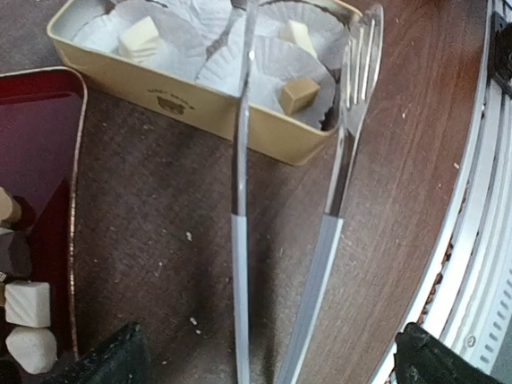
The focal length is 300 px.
The gripper lines up with the cream cube at [27, 299] by moving to the left.
Looking at the image, the cream cube at [27, 299] is positioned relative to the red tray at [29, 112] in this vertical direction: down.
the on-screen vertical direction for getting the red tray at [29, 112] to the chocolate at [12, 251] is down
To line the chocolate at [12, 251] up with the gripper, the robot's other arm would have to move it in this image to the right.
